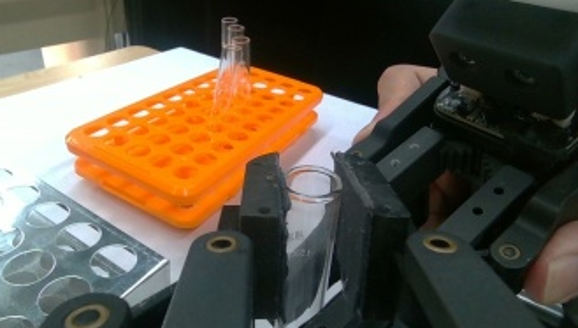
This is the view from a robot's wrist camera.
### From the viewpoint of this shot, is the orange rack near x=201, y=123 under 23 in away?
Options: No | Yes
Yes

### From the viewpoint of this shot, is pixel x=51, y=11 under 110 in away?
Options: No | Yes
Yes

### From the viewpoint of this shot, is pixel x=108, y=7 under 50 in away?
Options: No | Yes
No

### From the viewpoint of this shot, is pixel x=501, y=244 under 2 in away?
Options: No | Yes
No

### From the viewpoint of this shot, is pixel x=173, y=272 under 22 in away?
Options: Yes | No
Yes

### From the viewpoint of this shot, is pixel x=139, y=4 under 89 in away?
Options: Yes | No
Yes

